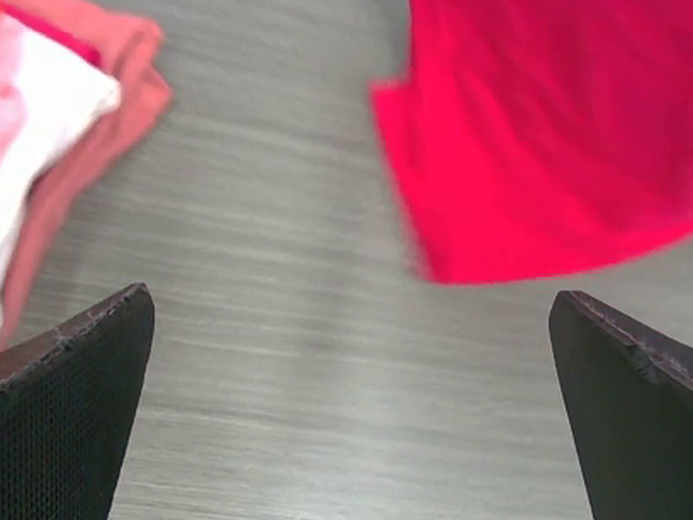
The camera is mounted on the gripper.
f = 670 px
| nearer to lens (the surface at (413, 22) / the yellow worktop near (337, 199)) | yellow worktop not visible |
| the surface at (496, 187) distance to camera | 38.9 cm |
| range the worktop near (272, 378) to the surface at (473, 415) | 11.1 cm |
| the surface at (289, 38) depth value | 38.5 cm |
